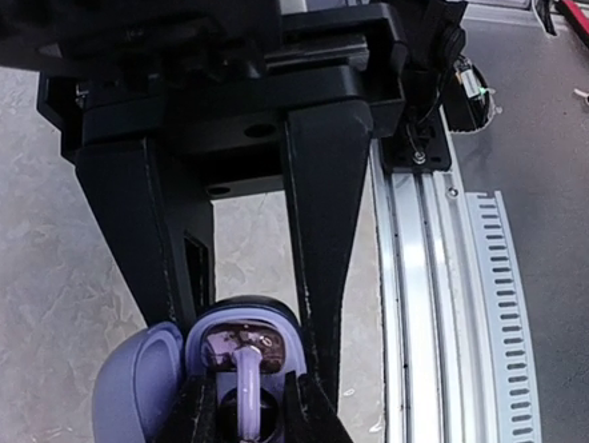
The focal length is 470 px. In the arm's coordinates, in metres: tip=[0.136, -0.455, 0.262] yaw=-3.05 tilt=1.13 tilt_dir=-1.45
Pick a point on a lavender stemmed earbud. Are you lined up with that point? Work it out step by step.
Lavender stemmed earbud: pixel (256, 406)
Going straight down, the gripper lands at: (249, 392)
Offset right in the image ≈ 0.002 m
Offset up in the image ≈ -0.005 m
Image right, in the arm's axes = (cos(yaw), sin(yaw)) = (cos(-3.05), sin(-3.05)) = (-0.996, -0.091)
Image up, in the arm's axes = (-sin(yaw), cos(yaw)) = (0.091, -0.996)
Move = offset right × image right + offset up × image up = 0.002 × (-0.996, -0.091) + (-0.005) × (0.091, -0.996) = (-0.002, 0.005) m
New position = tip + move = (0.136, -0.455) + (-0.002, 0.005) = (0.134, -0.450) m
Distance to move = √((-0.002)² + 0.005²) = 0.005 m
Lined up (within 0.02 m)? 0.005 < 0.02, so yes
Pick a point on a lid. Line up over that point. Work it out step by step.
Lid: pixel (133, 392)
Going straight down, the gripper lands at: (249, 392)
Offset right in the image ≈ -0.022 m
Offset up in the image ≈ -0.002 m
Image right, in the arm's axes = (cos(yaw), sin(yaw)) = (cos(-3.05), sin(-3.05)) = (-0.996, -0.091)
Image up, in the arm's axes = (-sin(yaw), cos(yaw)) = (0.091, -0.996)
Move = offset right × image right + offset up × image up = -0.022 × (-0.996, -0.091) + (-0.002) × (0.091, -0.996) = (0.022, 0.004) m
New position = tip + move = (0.136, -0.455) + (0.022, 0.004) = (0.158, -0.451) m
Distance to move = √(0.022² + 0.004²) = 0.022 m
Already lined up (within 0.02 m)? 0.022 ≥ 0.02, so no
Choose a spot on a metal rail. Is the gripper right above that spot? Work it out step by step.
Metal rail: pixel (443, 279)
Going straight down, the gripper lands at: (249, 392)
Offset right in the image ≈ 0.149 m
Offset up in the image ≈ 0.127 m
Image right, in the arm's axes = (cos(yaw), sin(yaw)) = (cos(-3.05), sin(-3.05)) = (-0.996, -0.091)
Image up, in the arm's axes = (-sin(yaw), cos(yaw)) = (0.091, -0.996)
Move = offset right × image right + offset up × image up = 0.149 × (-0.996, -0.091) + 0.127 × (0.091, -0.996) = (-0.137, -0.140) m
New position = tip + move = (0.136, -0.455) + (-0.137, -0.140) = (-0.001, -0.595) m
Distance to move = √((-0.137)² + (-0.140)²) = 0.196 m
Lined up (within 0.02 m)? 0.196 ≥ 0.02, so no
